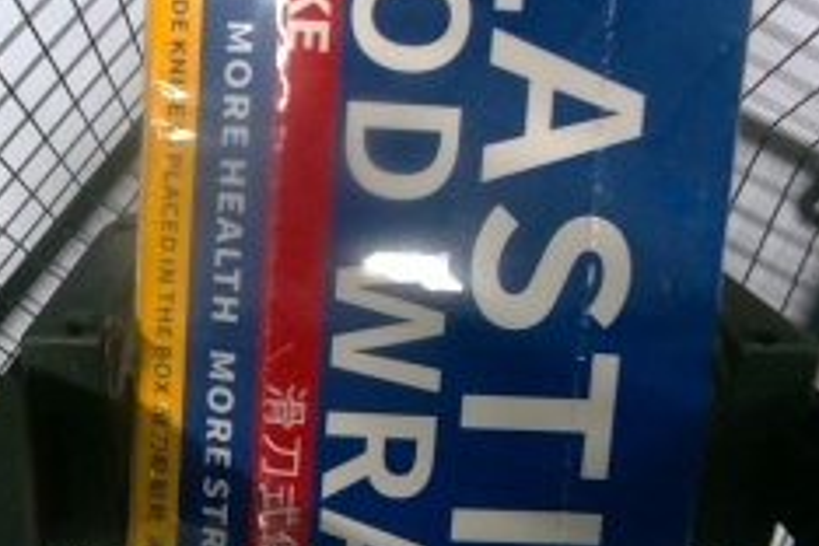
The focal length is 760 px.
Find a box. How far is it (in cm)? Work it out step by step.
Position in the image: (474, 232)
Opposite edges: (141, 223), (722, 237)
Size in the image = √((722 - 141)² + (237 - 223)²) = 581 px
Actual size ≈ 4.8 cm
Distance = focal length · actual size / size in the image = 760 · 4.8 / 581 = 6.3 cm
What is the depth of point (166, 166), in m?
0.06
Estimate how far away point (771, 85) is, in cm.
23.7
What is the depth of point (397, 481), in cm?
6.3
